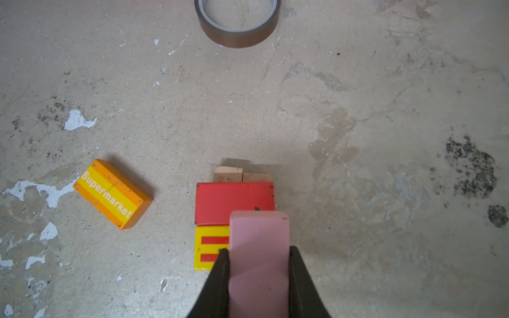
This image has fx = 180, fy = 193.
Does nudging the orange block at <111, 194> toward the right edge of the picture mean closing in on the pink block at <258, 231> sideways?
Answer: yes
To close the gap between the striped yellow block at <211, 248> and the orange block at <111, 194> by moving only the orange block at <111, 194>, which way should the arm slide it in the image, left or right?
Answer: right
